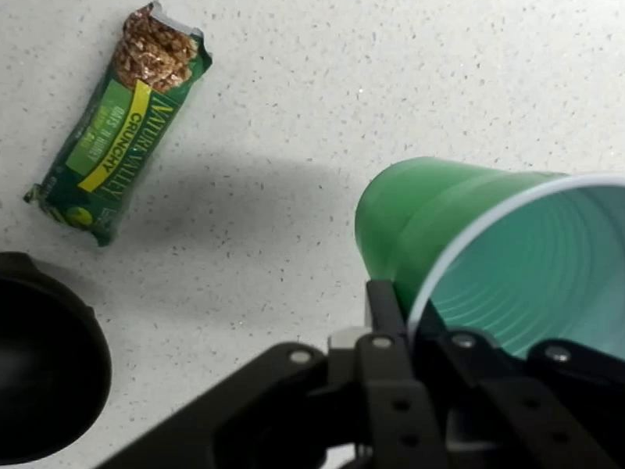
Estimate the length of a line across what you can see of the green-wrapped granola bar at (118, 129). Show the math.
Physical span ≈ 12.6 cm
Edge pixels: (65, 223), (179, 25)
Span in pixels = √((179 - 65)² + (223 - 25)²) = 228 px
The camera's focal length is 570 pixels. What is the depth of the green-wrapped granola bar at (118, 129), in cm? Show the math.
Depth = focal length · physical span / span in pixels = 570 · 12.6 / 228 = 31.5 cm
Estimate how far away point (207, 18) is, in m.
0.31
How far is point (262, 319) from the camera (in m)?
0.39
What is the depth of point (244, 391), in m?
0.11
